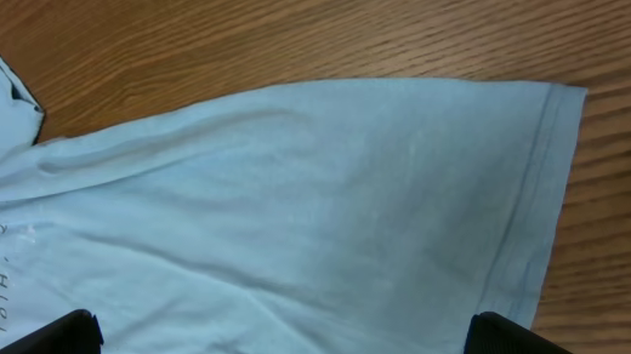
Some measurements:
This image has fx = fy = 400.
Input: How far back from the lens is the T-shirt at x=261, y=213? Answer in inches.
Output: about 10.6 inches
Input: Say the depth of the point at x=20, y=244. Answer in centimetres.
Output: about 34.3 centimetres
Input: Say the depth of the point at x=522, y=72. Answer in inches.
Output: about 8.6 inches
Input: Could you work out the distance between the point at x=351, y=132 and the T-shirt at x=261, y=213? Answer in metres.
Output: about 0.083 metres
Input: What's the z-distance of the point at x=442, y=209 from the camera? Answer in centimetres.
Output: about 23.6 centimetres
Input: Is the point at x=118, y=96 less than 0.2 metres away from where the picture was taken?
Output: no
